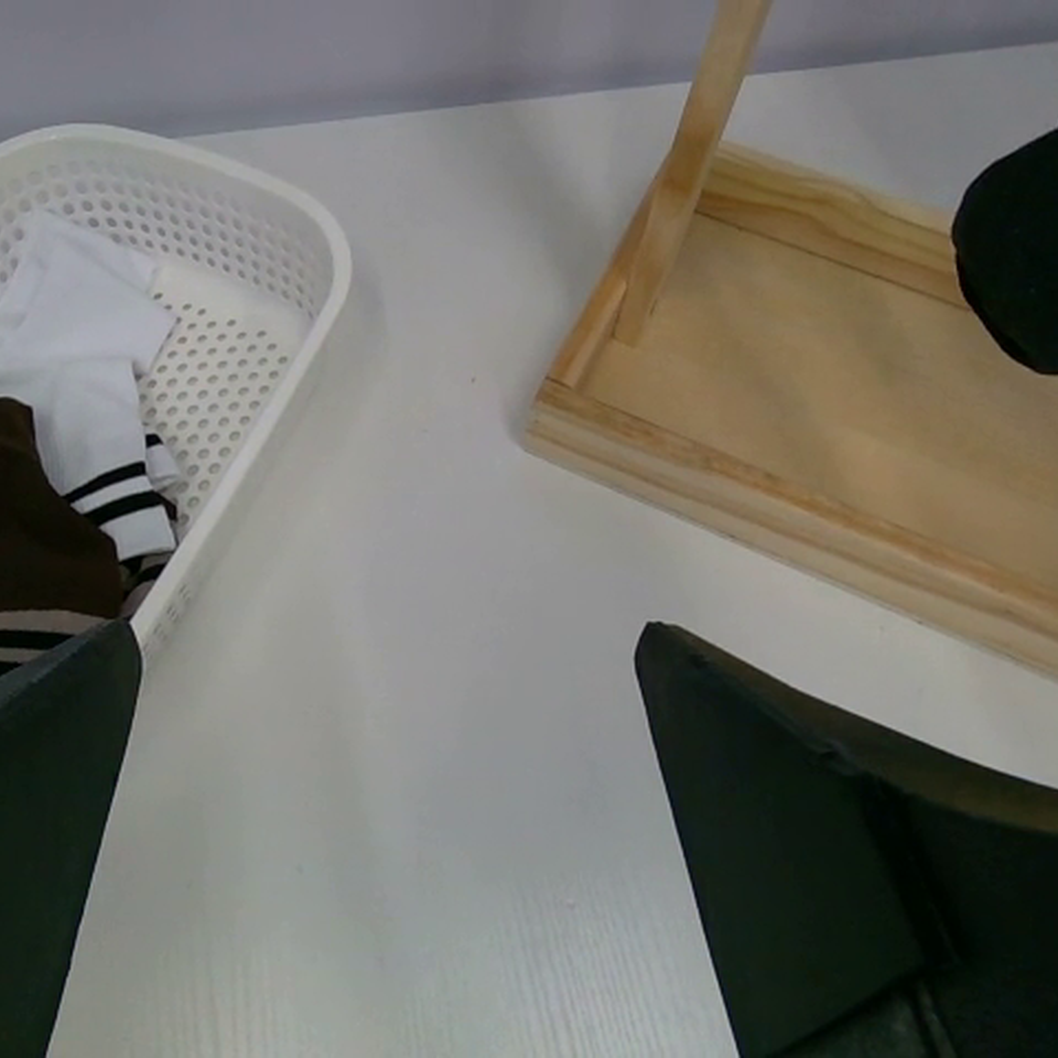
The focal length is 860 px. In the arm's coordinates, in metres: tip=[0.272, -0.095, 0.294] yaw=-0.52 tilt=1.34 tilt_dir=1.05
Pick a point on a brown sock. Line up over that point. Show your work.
Brown sock: at (31, 567)
Spot straight below the gripper: (397, 854)
Gap right in the image ≈ -0.175 m
Gap up in the image ≈ 0.120 m
Image right, in the arm's axes = (cos(yaw), sin(yaw)) = (cos(-0.52), sin(-0.52)) = (0.868, -0.497)
Image up, in the arm's axes = (-sin(yaw), cos(yaw)) = (0.497, 0.868)
Move = gap right × image right + gap up × image up = -0.175 × (0.868, -0.497) + 0.120 × (0.497, 0.868) = (-0.092, 0.191) m
New position = tip + move = (0.272, -0.095) + (-0.092, 0.191) = (0.180, 0.096) m
Distance to move = √((-0.092)² + 0.191²) = 0.212 m
Lined up already (within 0.02 m)? 0.212 ≥ 0.02, so no
